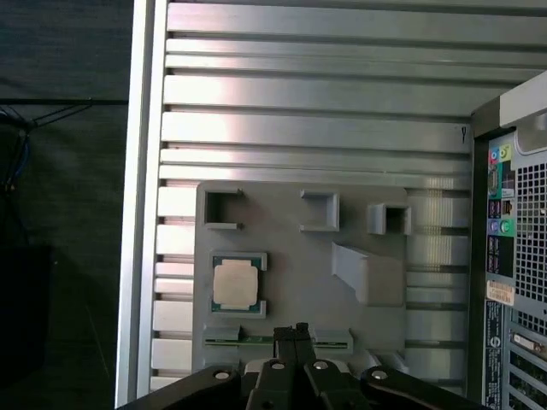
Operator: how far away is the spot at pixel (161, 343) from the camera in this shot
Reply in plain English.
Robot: The depth of the spot at pixel (161, 343) is 35.3 cm.
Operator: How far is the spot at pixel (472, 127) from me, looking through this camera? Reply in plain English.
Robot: In this image, the depth of the spot at pixel (472, 127) is roughly 34.4 cm.
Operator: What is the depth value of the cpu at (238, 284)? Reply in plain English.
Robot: Measured from the camera, the cpu at (238, 284) is 33.2 cm away.
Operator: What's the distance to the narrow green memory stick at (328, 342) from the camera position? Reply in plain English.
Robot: As far as I can tell, the narrow green memory stick at (328, 342) is 32.6 cm from the camera.
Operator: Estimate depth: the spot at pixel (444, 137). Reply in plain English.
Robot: The camera is separated from the spot at pixel (444, 137) by 35.8 cm.
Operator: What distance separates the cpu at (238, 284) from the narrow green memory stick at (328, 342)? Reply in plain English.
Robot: The distance separating the cpu at (238, 284) and the narrow green memory stick at (328, 342) is roughly 10.4 cm.
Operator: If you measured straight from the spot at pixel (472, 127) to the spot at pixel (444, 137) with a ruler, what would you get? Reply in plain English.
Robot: In the real scene, the spot at pixel (472, 127) and the spot at pixel (444, 137) are separated by 2.7 cm, point to point.
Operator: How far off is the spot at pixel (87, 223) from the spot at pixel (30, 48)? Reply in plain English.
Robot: A string stretched from the spot at pixel (30, 48) to the spot at pixel (87, 223) would measure 68.9 cm.
